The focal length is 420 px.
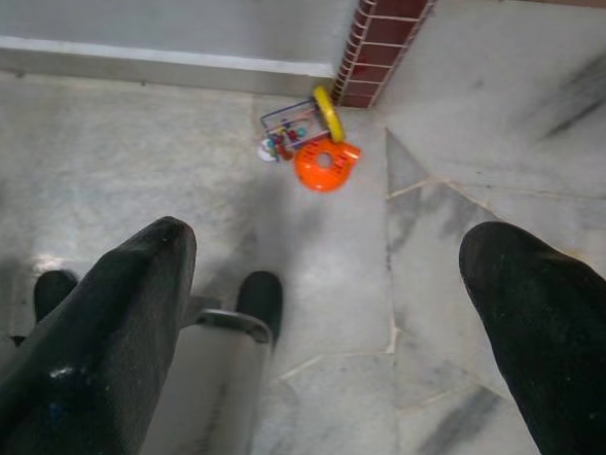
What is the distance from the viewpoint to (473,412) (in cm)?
63.8

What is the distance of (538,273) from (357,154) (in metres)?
0.58

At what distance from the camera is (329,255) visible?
643 mm

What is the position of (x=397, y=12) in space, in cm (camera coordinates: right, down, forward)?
(8.9, -20.3, 38.8)

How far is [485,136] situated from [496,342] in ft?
2.15

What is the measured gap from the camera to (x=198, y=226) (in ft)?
2.08

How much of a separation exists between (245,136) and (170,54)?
159 mm

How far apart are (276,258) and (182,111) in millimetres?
275

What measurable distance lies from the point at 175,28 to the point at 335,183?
30.7 cm

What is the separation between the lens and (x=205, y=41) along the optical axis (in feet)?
1.71

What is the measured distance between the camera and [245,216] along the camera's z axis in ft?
2.10

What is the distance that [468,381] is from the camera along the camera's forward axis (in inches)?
25.18

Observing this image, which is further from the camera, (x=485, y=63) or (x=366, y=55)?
(x=485, y=63)

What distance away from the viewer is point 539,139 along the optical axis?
0.68m

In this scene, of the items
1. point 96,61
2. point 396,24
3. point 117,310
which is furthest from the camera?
point 96,61

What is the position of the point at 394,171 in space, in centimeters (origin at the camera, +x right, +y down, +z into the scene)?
(14.3, -8.8, 65.5)

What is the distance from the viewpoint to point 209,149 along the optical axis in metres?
0.64

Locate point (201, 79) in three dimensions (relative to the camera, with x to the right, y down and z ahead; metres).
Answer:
(-0.154, -0.222, 0.612)

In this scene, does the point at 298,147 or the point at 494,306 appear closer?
the point at 494,306

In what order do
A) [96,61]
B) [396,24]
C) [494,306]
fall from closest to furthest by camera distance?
[494,306], [396,24], [96,61]

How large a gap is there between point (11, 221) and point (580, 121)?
0.92 meters

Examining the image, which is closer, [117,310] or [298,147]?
[117,310]

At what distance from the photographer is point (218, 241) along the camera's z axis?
636 mm
